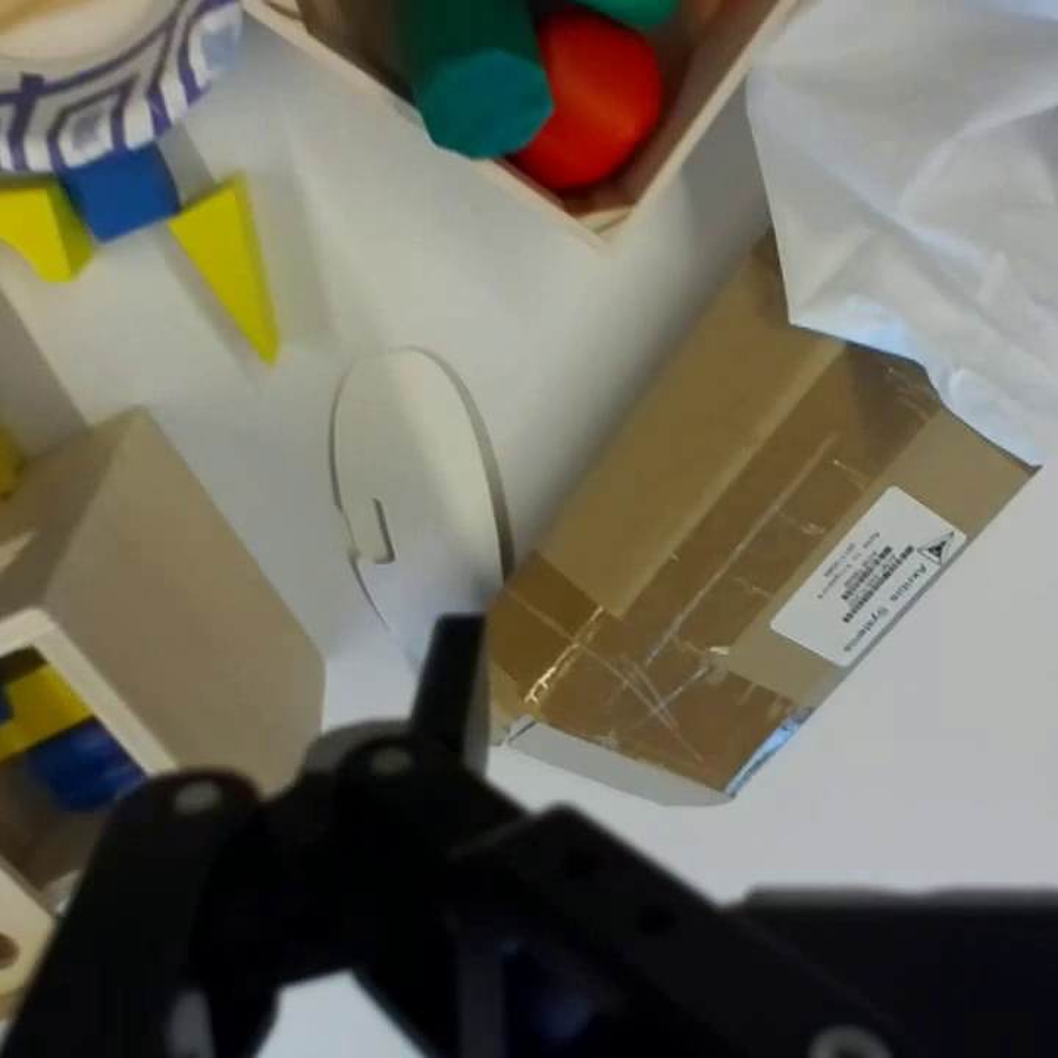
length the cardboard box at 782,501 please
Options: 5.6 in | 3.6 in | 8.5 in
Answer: 8.5 in
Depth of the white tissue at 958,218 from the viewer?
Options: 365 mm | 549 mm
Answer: 365 mm
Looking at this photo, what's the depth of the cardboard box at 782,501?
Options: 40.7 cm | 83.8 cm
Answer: 40.7 cm
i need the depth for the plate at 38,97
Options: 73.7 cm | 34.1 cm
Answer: 34.1 cm
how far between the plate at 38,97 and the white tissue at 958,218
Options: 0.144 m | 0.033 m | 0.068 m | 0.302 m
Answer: 0.302 m
